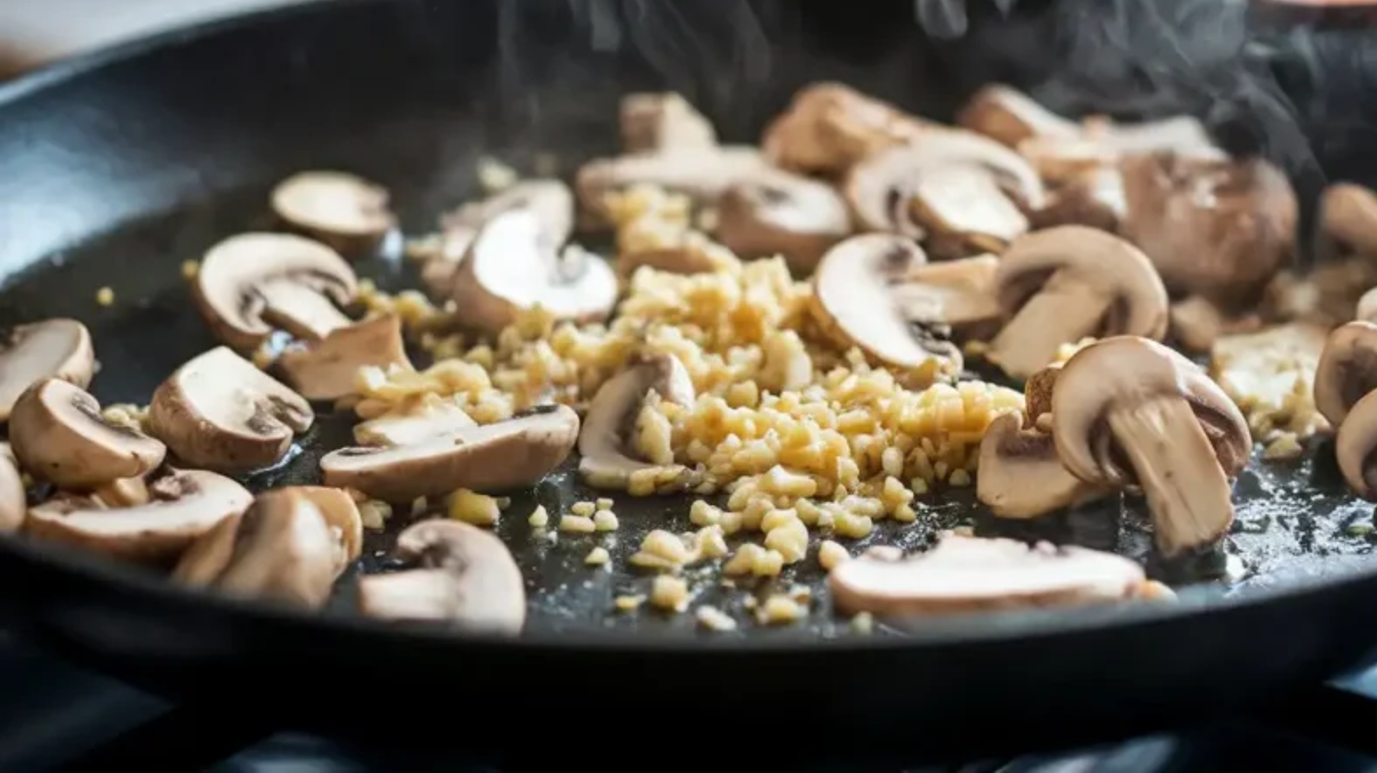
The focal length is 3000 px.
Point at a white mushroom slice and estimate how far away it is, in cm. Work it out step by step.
Pixel: (982, 581)
Endpoints: (828, 584), (1143, 572)
Size in the image = sqrt((1143 - 828)^2 + (584 - 572)^2) = 315 px
Real size ≈ 4.5 cm
Depth = focal length * real size / size in the image = 3000 * 4.5 / 315 = 42.9 cm
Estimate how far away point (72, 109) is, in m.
0.60
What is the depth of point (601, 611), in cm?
45.5
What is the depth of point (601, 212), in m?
0.62
